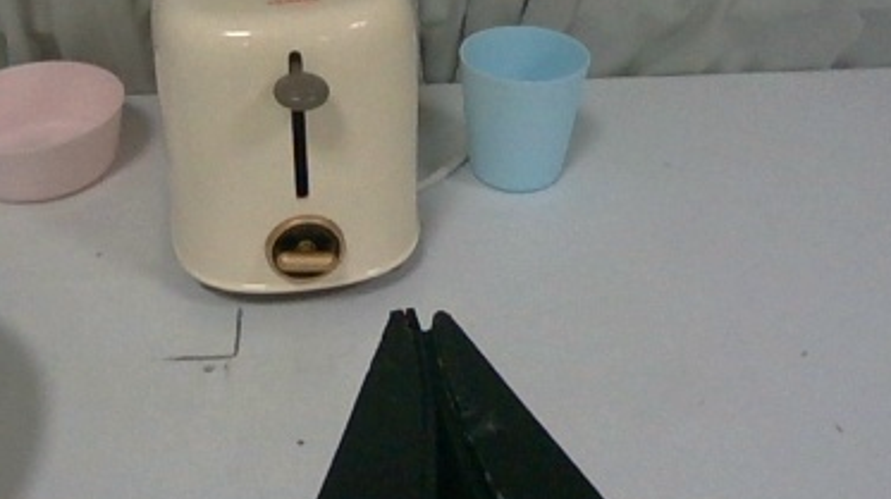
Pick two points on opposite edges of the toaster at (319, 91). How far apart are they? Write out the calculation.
Actual size ≈ 12.6 cm
Opposite edges: (158, 91), (416, 91)
Size in the image = 416 - 158 = 258 px
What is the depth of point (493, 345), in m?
0.471
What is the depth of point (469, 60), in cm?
59.3
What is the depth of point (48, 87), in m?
0.671
